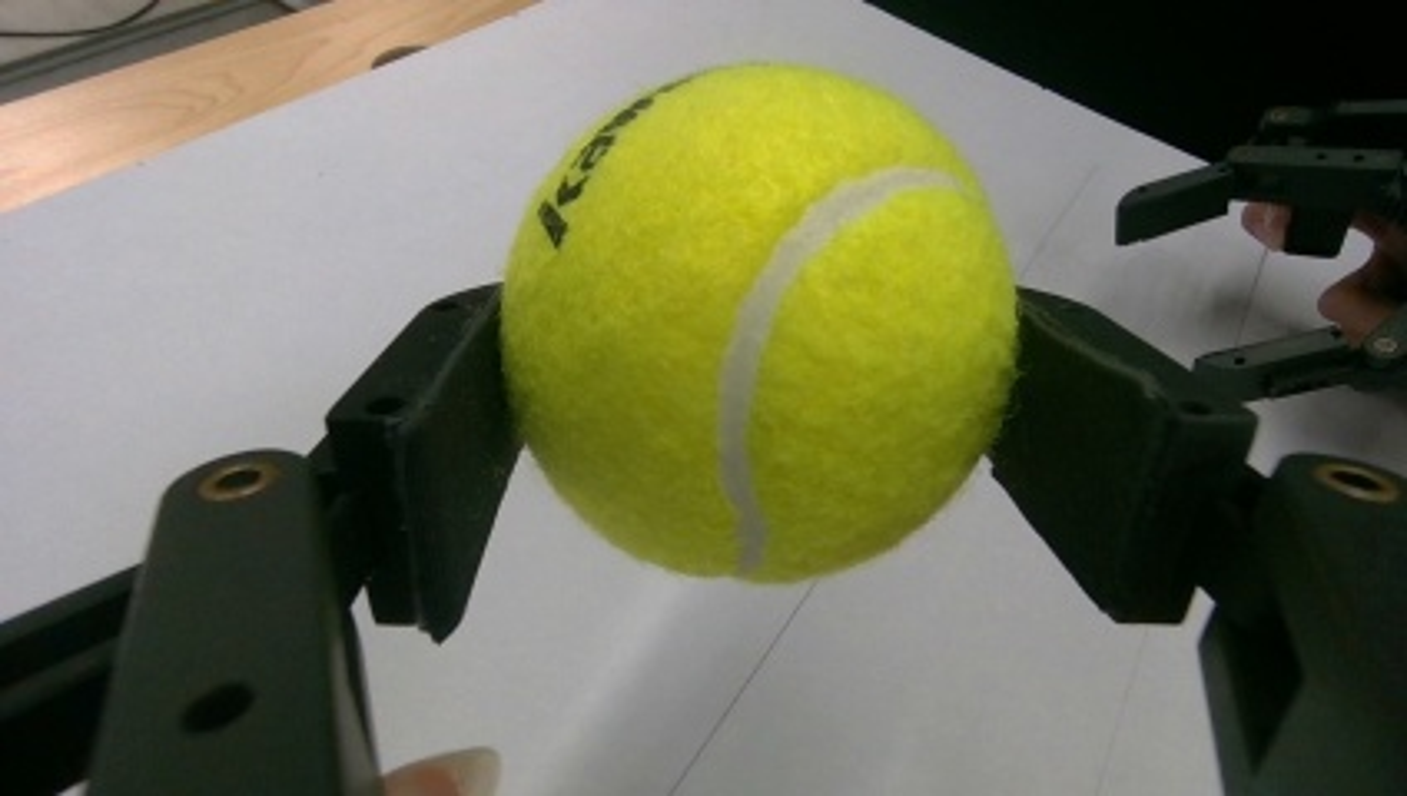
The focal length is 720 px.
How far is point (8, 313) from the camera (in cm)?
23.1
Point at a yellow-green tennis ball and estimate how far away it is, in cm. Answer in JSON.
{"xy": [758, 293], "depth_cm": 7.7}
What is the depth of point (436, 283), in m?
0.266
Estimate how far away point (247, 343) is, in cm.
23.7
